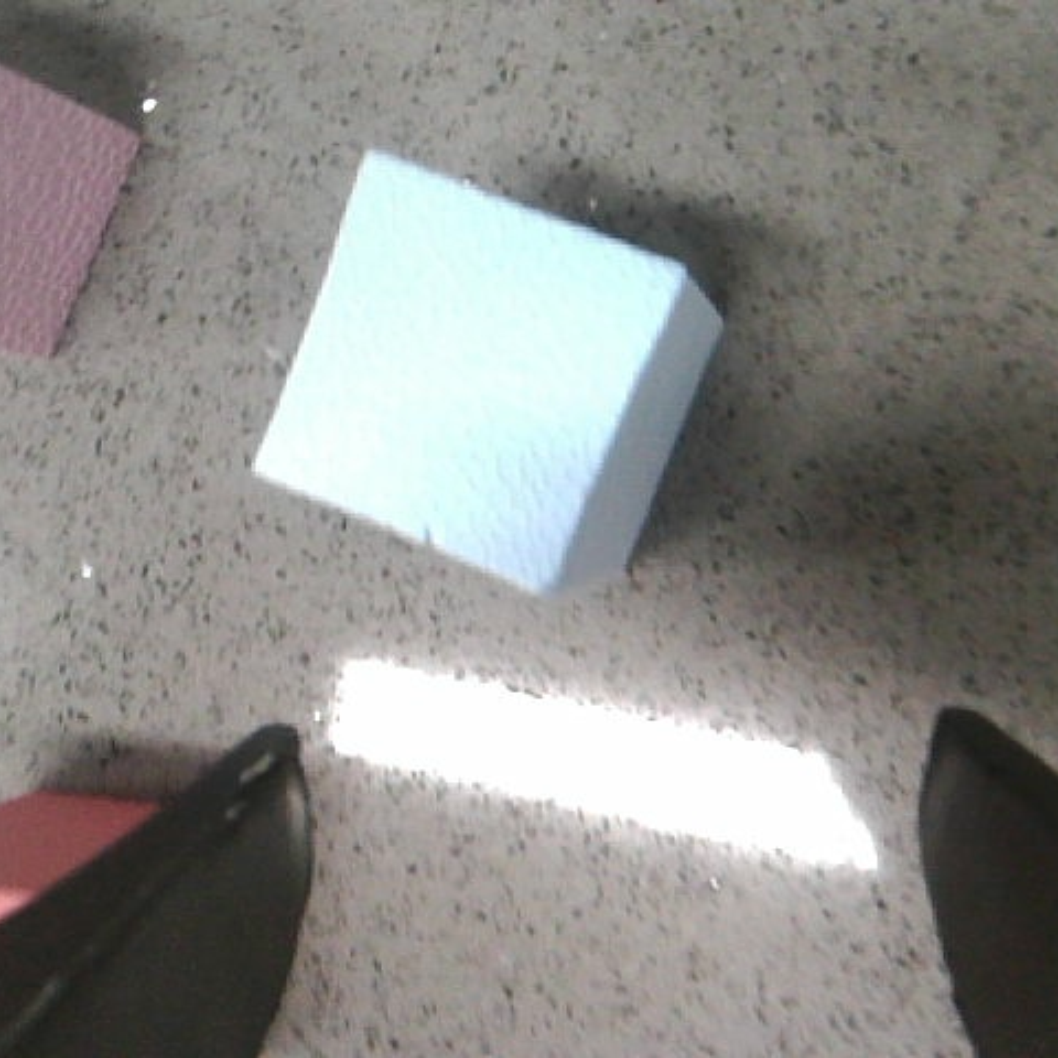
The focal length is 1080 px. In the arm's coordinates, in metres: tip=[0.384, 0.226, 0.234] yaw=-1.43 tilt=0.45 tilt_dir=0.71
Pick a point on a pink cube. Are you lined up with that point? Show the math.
Pink cube: at (20, 170)
Spot straight below the gripper: (780, 657)
Gap right in the image ≈ -0.150 m
Gap up in the image ≈ 0.107 m
Image right, in the arm's axes = (cos(yaw), sin(yaw)) = (cos(-1.43), sin(-1.43)) = (0.140, -0.990)
Image up, in the arm's axes = (-sin(yaw), cos(yaw)) = (0.990, 0.140)
Move = gap right · image right + gap up · image up = -0.150 · (0.140, -0.990) + 0.107 · (0.990, 0.140) = (0.085, 0.163) m
Goal = tip + move = (0.384, 0.226) + (0.085, 0.163) = (0.469, 0.389) m
Length of the move = √(0.085² + 0.163²) = 0.184 m
Lined up (within 0.02 m)? 0.184 ≥ 0.02, so no
